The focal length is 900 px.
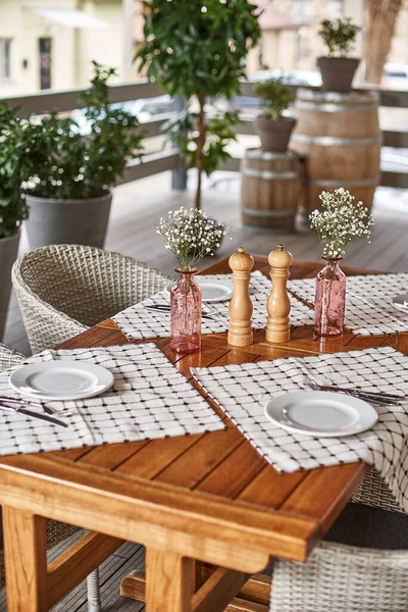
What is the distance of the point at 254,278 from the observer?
2.76 meters

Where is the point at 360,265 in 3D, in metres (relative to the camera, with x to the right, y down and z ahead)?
(0.95, -0.24, 5.46)

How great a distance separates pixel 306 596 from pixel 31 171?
10.6ft

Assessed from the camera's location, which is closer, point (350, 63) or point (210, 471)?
point (210, 471)

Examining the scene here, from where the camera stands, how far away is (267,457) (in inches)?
63.7

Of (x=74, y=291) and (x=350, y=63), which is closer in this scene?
(x=74, y=291)

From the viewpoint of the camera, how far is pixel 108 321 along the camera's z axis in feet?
7.72

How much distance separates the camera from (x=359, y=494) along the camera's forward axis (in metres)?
2.37

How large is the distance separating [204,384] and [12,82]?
6.44 meters

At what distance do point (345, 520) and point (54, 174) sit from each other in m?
2.66

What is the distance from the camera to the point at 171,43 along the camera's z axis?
17.5 ft

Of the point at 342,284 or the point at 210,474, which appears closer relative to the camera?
the point at 210,474

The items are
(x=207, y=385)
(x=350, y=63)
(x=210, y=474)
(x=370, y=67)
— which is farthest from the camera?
(x=370, y=67)

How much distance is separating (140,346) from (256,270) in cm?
79

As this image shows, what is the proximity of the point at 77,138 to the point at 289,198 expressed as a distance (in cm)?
189

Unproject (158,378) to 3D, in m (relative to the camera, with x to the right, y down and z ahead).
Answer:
(-0.10, 0.16, 1.96)

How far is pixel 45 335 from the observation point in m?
2.53

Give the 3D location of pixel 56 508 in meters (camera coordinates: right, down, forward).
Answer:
(-0.26, 0.36, 1.59)

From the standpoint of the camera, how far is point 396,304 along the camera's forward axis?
2488 millimetres

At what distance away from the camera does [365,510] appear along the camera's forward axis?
8.44 feet

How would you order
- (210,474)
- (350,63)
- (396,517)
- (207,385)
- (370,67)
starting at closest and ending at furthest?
(210,474) → (207,385) → (396,517) → (350,63) → (370,67)

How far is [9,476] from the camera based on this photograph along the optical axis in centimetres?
158

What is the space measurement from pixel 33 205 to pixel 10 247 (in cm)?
86
